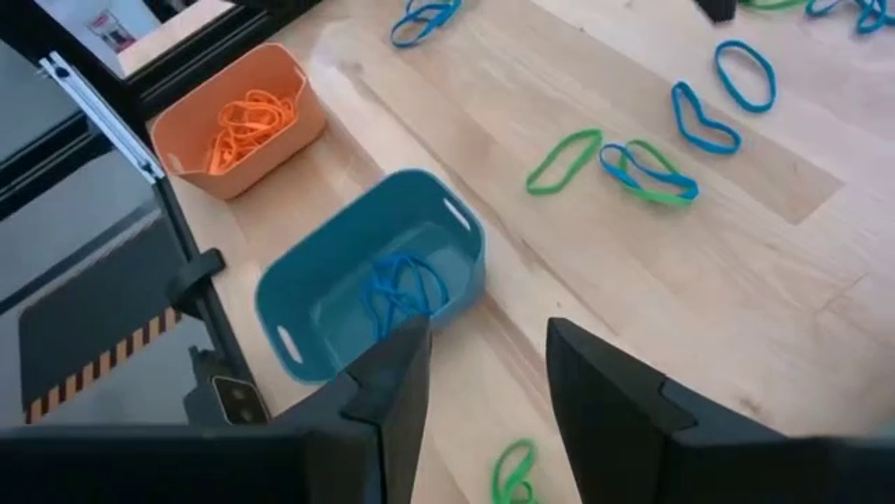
Relative to the gripper, is the blue basket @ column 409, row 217 on the left? Answer in JSON.
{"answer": true}
Distance the end effector must still advance to draw level with the blue basket, in m? Answer in JSON.
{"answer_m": 0.253}
